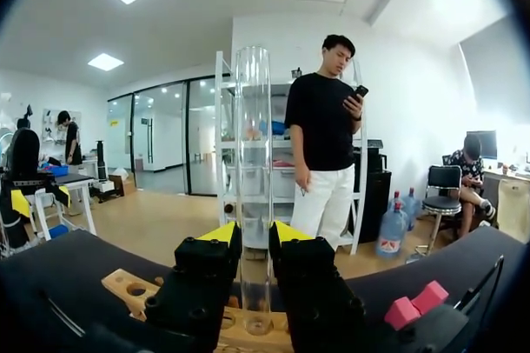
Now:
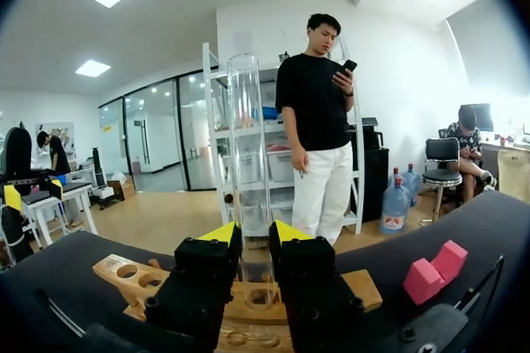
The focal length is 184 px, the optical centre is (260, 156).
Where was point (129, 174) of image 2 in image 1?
[131, 170]
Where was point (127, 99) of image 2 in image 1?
[136, 96]
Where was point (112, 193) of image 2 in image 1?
[112, 188]
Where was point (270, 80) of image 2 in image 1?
[281, 94]
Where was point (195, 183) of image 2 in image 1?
[196, 188]
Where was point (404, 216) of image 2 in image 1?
[400, 240]
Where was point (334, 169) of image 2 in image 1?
[335, 190]
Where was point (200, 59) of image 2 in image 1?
[212, 66]
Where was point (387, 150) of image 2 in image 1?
[389, 174]
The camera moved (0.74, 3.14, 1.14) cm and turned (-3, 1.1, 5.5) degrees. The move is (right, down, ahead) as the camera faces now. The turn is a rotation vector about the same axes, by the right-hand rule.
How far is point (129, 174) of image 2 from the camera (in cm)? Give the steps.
In image 1: (131, 170)
Lens distortion: too large to triangulate
Depth: about 346.9 cm
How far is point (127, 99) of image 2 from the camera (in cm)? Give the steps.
In image 1: (136, 96)
Lens distortion: too large to triangulate
Depth: about 340.4 cm
